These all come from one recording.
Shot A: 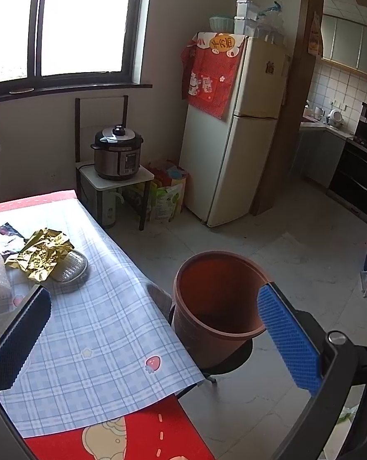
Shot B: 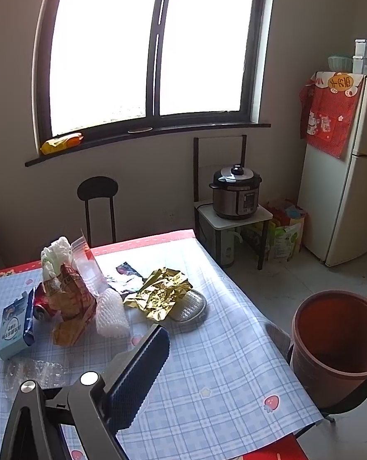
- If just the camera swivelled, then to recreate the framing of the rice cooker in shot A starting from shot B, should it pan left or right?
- right
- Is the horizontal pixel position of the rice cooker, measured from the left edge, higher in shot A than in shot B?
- no
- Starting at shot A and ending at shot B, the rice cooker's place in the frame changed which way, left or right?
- right
